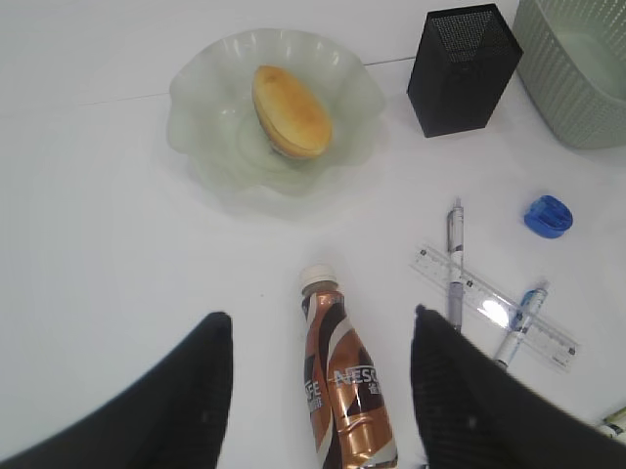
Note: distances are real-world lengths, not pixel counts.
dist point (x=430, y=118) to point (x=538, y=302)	21.2 cm.
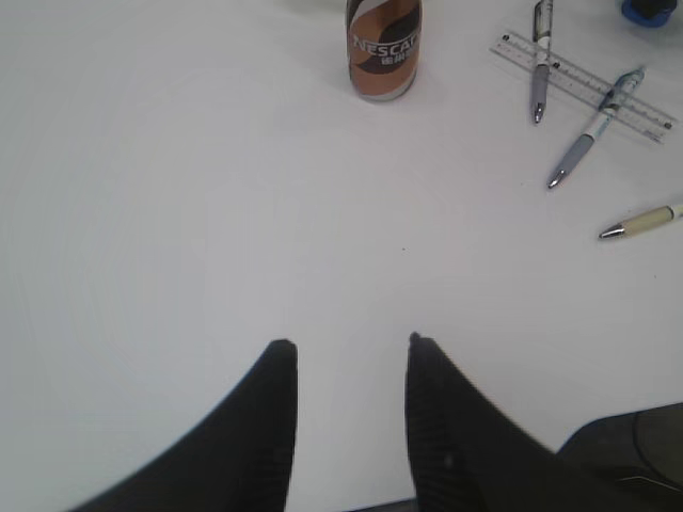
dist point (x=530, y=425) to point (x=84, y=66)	47.8 cm.
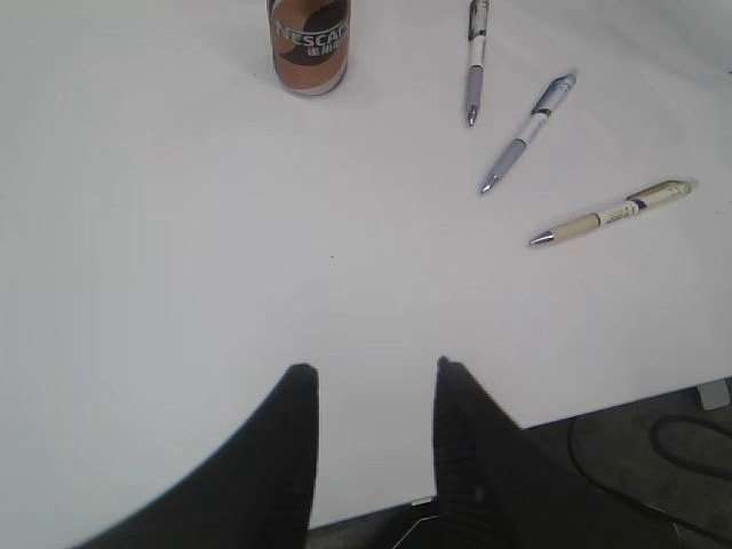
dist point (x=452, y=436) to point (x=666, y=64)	50.0 cm.
